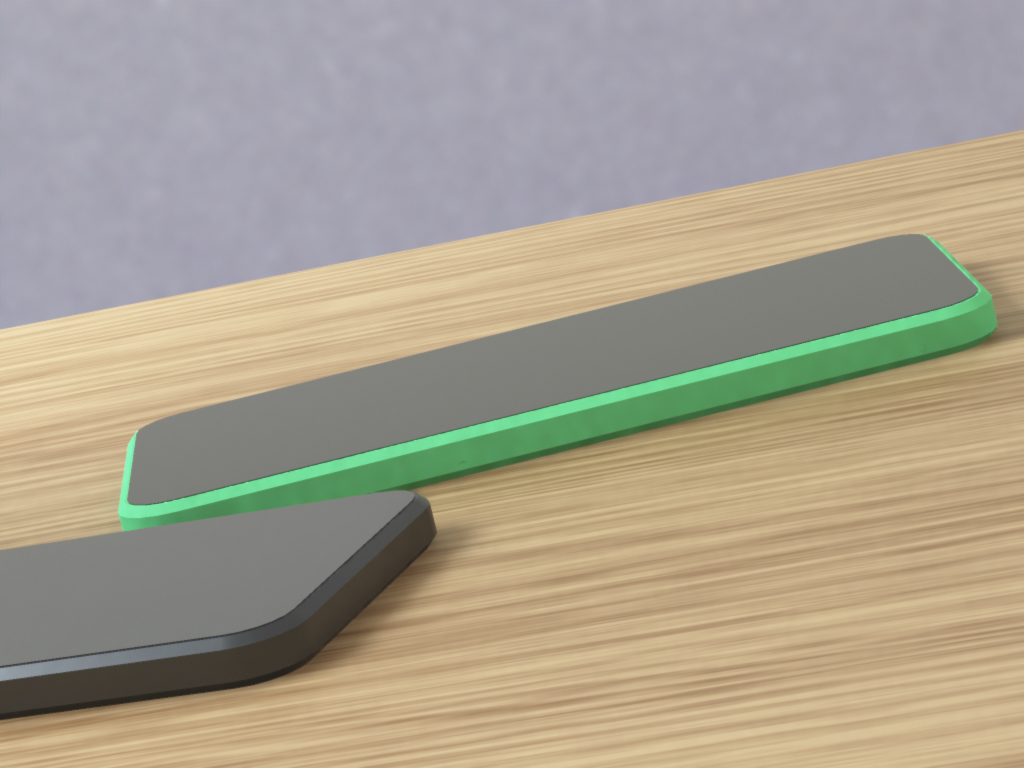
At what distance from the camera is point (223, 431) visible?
717 millimetres

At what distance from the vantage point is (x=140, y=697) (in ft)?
1.921

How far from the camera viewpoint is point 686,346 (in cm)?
69.3

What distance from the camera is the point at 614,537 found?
2.010 ft

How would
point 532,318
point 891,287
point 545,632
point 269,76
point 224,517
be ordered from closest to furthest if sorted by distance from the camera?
point 545,632
point 224,517
point 891,287
point 532,318
point 269,76

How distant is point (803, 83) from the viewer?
14.984 feet

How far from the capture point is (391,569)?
2.018 ft

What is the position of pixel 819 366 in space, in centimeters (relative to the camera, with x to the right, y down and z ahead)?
(5.2, -0.3, 67.4)

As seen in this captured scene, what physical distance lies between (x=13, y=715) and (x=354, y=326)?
9.66 inches

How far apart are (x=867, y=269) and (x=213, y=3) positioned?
361.4 centimetres

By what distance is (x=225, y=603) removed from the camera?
0.597 meters

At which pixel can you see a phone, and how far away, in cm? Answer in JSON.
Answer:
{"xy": [560, 383], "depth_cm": 68.9}

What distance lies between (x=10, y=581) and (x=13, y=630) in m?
0.033

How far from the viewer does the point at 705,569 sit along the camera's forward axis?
1.912 feet

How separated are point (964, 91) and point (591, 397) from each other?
4.021 m

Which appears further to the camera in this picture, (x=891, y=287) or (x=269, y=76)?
(x=269, y=76)

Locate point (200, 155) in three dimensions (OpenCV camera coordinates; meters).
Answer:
(-0.336, -0.247, 4.306)

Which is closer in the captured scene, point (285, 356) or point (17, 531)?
point (17, 531)
